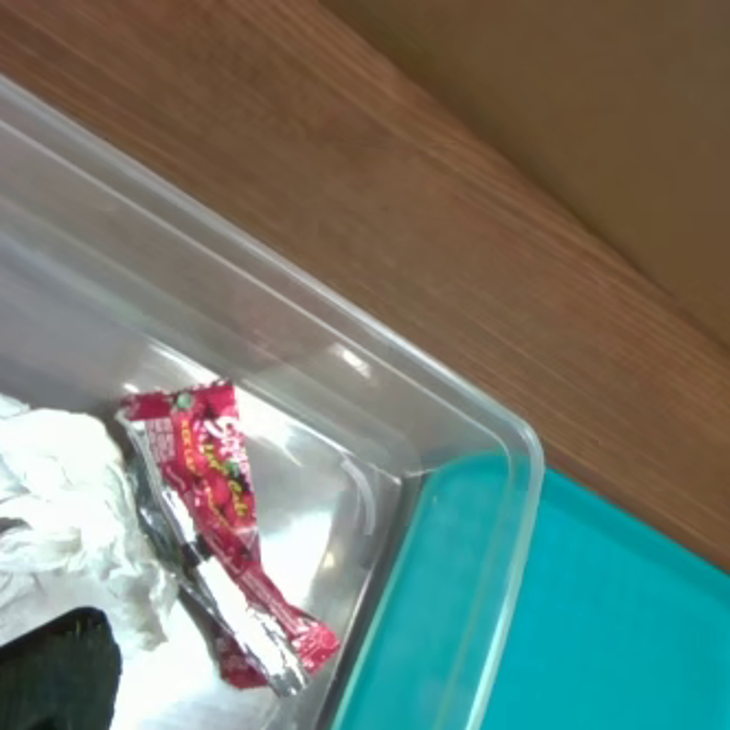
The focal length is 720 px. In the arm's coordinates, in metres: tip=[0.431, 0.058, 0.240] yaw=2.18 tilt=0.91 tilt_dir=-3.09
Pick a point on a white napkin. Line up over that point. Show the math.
White napkin: at (31, 472)
Where the gripper would land: (131, 613)
Error right in the image ≈ -0.042 m
Error up in the image ≈ 0.051 m
Image right, in the arm's axes = (cos(yaw), sin(yaw)) = (cos(2.18), sin(2.18)) = (-0.572, 0.820)
Image up, in the arm's axes = (-sin(yaw), cos(yaw)) = (-0.820, -0.572)
Move = error right × image right + error up × image up = -0.042 × (-0.572, 0.820) + 0.051 × (-0.820, -0.572) = (-0.018, -0.064) m
New position = tip + move = (0.431, 0.058) + (-0.018, -0.064) = (0.413, -0.006) m
Distance to move = √((-0.018)² + (-0.064)²) = 0.066 m
Lined up to begin with (within 0.02 m)? 0.066 ≥ 0.02, so no
